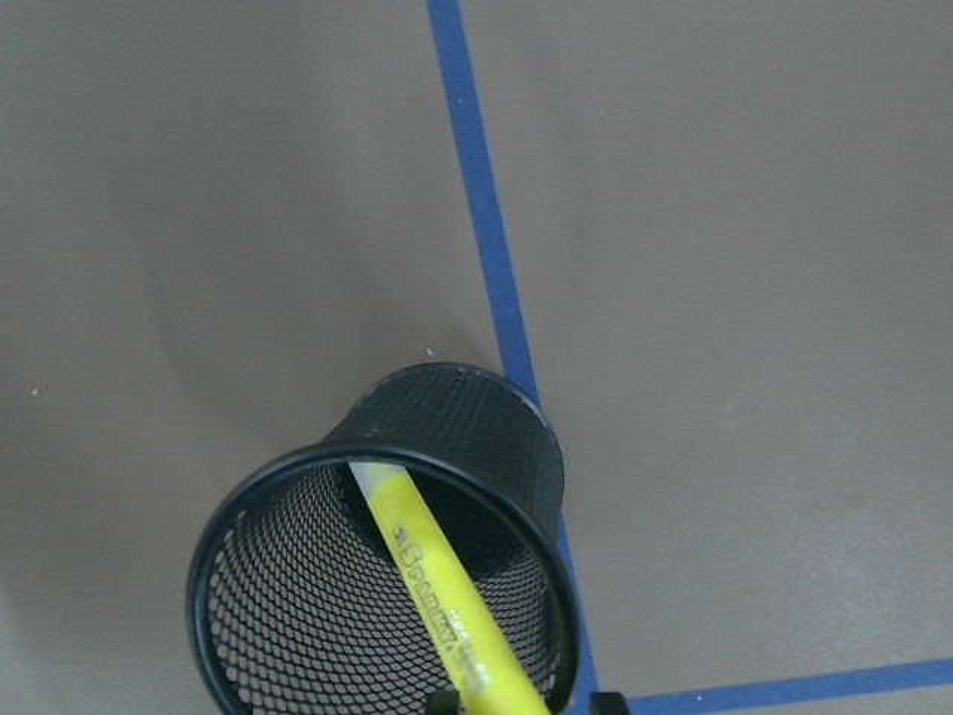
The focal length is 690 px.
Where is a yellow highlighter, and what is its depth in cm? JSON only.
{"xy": [492, 681], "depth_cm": 15.2}
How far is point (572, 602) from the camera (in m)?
0.15
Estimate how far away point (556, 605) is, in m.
0.15
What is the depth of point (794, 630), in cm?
24.7
